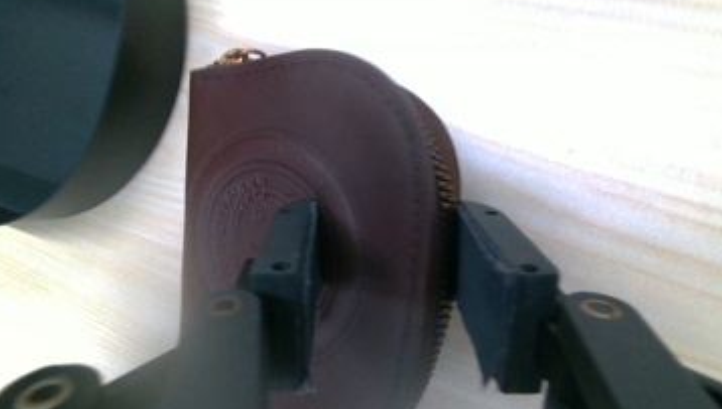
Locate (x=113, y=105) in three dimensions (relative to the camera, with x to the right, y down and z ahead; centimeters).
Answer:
(-8.0, -3.2, 13.8)

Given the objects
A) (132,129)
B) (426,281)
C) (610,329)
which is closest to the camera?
(610,329)

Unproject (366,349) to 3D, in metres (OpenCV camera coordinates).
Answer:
(0.001, 0.031, 0.093)

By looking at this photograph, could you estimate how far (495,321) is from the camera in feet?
0.255

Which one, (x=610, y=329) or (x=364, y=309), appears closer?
(x=610, y=329)

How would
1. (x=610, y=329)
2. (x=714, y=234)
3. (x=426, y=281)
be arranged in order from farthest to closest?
(x=714, y=234), (x=426, y=281), (x=610, y=329)

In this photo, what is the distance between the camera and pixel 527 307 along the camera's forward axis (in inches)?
2.86

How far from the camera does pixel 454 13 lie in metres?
0.136

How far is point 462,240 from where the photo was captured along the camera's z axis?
0.094 metres

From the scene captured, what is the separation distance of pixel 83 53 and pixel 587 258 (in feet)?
0.646

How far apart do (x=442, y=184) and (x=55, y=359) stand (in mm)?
194

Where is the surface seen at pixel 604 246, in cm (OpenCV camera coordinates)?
(7.1, 1.3, 13.1)

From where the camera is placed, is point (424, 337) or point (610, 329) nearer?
point (610, 329)

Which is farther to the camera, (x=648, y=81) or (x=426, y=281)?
(x=648, y=81)

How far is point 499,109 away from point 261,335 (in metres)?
0.103

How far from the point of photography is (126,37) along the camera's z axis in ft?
0.437

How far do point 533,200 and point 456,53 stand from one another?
0.051m

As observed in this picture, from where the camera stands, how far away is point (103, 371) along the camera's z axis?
0.181m

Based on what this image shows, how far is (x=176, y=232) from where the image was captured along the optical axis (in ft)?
0.548

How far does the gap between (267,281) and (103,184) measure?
0.121 m

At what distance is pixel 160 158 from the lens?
0.166 metres

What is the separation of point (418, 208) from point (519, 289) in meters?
0.025

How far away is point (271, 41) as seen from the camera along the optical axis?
15.2cm
